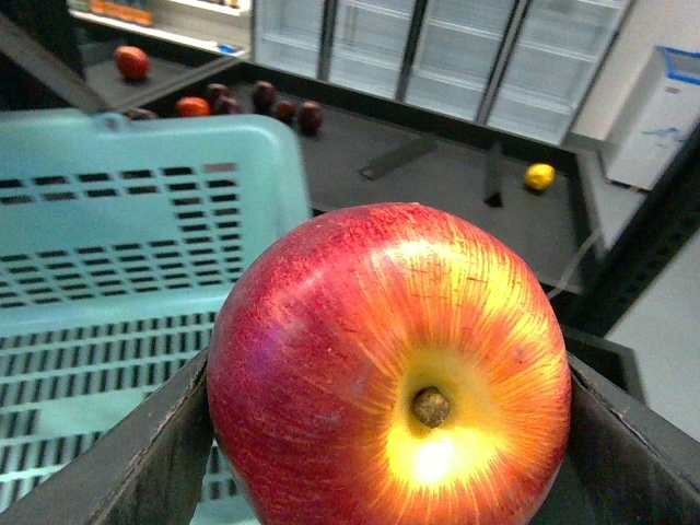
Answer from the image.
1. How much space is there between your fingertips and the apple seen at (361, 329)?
approximately 1.3 inches
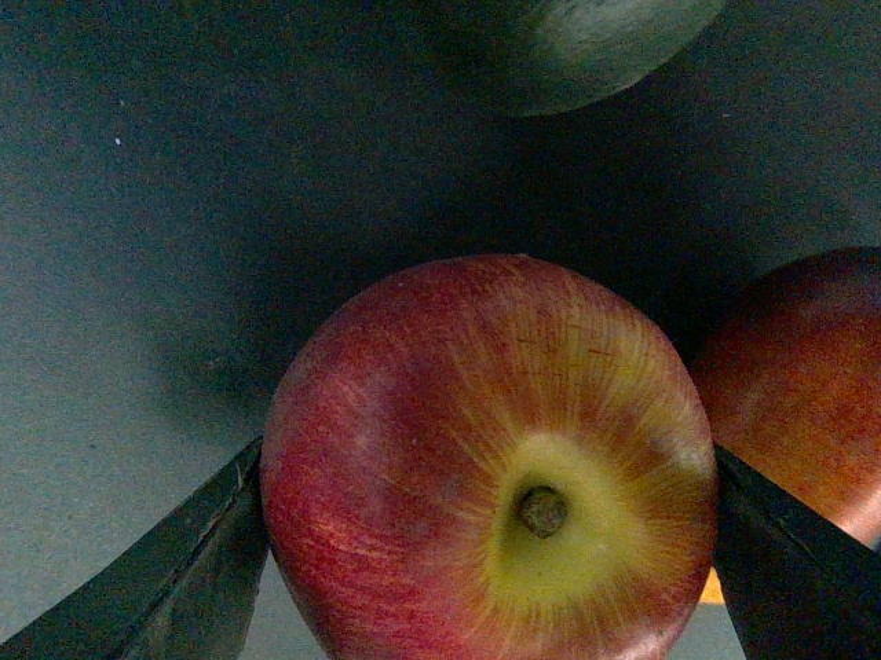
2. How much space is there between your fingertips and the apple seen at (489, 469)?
approximately 1.1 inches
